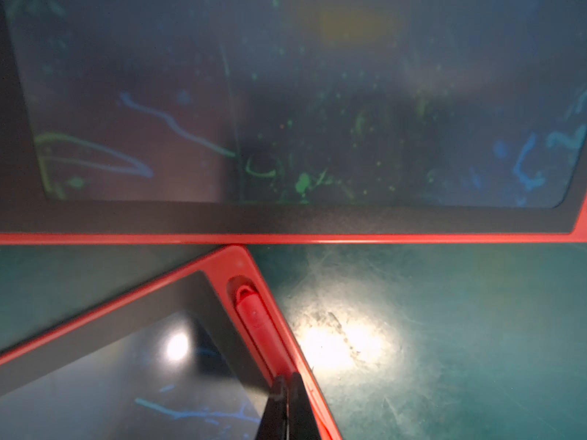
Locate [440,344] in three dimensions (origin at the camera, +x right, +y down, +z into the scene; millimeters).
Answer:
(61, 49, 102)

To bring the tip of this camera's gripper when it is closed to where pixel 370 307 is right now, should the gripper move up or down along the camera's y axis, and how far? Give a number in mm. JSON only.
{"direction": "up", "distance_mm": 26}

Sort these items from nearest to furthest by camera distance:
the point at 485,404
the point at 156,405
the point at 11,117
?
1. the point at 11,117
2. the point at 156,405
3. the point at 485,404

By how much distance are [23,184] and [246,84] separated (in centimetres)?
6.5

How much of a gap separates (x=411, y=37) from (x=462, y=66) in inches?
0.71

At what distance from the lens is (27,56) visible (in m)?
0.061

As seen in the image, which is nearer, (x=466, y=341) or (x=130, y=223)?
(x=130, y=223)

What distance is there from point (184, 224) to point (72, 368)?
6.2 centimetres

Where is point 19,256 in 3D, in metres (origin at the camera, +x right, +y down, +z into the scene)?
(-0.082, 0.010, 0.071)

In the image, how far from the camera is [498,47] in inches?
3.04

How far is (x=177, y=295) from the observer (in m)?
0.078

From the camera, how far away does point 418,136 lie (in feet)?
0.261

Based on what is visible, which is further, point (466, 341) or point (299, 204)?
point (466, 341)

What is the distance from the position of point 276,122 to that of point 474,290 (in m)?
0.096

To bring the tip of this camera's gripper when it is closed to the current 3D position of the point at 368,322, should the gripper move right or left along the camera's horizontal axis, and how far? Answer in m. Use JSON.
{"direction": "right", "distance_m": 0.031}

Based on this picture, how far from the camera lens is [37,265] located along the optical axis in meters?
0.072

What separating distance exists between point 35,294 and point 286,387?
0.085m

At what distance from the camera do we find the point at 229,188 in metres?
0.074

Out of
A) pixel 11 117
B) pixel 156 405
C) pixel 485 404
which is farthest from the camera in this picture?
pixel 485 404

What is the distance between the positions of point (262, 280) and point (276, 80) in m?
0.057

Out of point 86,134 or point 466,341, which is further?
point 466,341

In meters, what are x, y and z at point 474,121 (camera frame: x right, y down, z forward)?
(0.057, -0.028, 0.081)

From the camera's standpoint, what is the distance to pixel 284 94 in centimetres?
7.1

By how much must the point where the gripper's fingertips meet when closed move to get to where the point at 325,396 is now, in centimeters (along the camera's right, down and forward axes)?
(1.6, 1.2, 0.8)

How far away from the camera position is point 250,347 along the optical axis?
8.7 centimetres

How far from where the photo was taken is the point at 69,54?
0.204 ft

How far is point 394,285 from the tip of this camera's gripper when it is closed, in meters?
0.053
